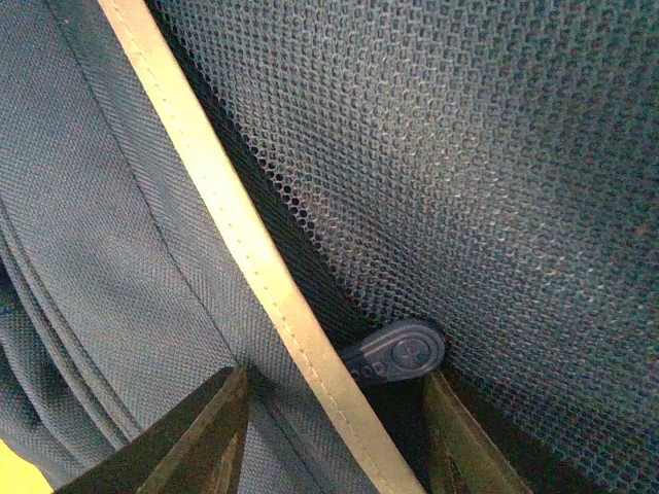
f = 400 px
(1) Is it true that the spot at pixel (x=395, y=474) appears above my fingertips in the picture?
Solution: no
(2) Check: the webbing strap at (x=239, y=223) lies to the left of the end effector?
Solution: yes
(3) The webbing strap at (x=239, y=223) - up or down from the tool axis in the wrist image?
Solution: up
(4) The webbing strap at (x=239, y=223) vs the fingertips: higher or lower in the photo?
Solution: higher
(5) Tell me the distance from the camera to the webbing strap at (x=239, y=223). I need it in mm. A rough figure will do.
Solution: 76
